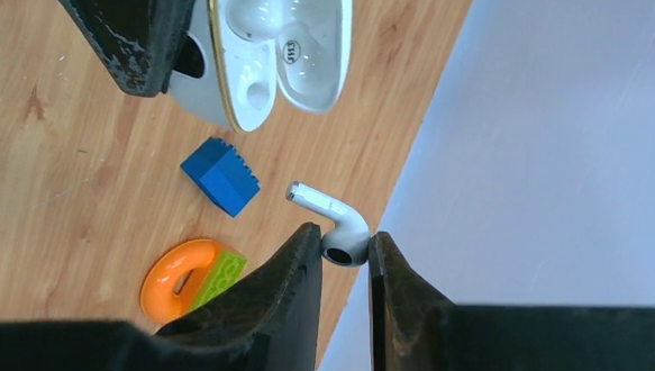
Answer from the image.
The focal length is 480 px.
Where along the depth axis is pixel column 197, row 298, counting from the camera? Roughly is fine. 49 cm.
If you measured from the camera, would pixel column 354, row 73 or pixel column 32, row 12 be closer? Pixel column 32, row 12.
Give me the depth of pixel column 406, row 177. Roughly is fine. 74 cm.
